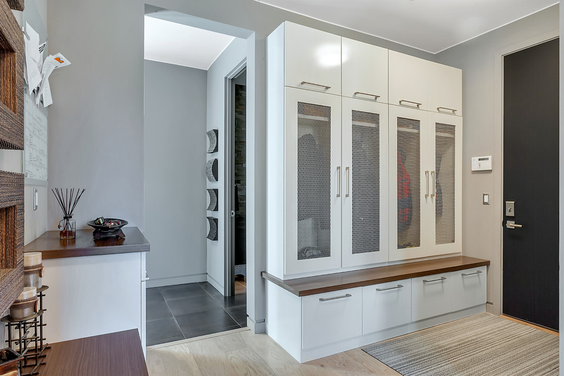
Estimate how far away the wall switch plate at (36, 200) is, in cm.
176.1
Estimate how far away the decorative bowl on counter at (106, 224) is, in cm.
186.0
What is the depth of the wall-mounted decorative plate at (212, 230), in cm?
390.6
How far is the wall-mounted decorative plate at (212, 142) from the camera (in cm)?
390.2
